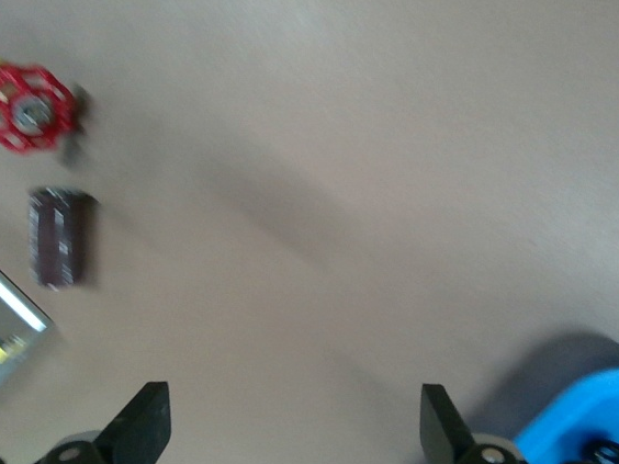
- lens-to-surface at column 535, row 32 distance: 219 mm
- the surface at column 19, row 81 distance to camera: 235 mm
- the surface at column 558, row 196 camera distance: 234 mm
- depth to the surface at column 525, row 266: 245 mm
